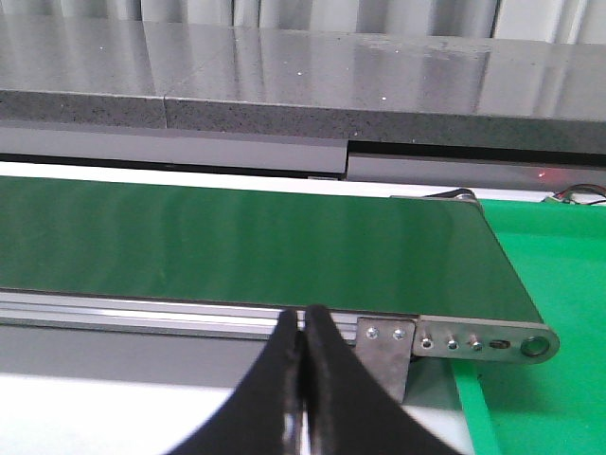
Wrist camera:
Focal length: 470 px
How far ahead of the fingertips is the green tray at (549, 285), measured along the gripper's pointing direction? In the pointing direction, the distance still to close between the jaws and the green tray at (549, 285) is 27.0 cm.
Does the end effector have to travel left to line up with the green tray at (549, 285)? No
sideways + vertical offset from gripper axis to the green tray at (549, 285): Aligning the claw with the green tray at (549, 285) in the gripper's own frame takes 21.4 cm right and 13.1 cm down.
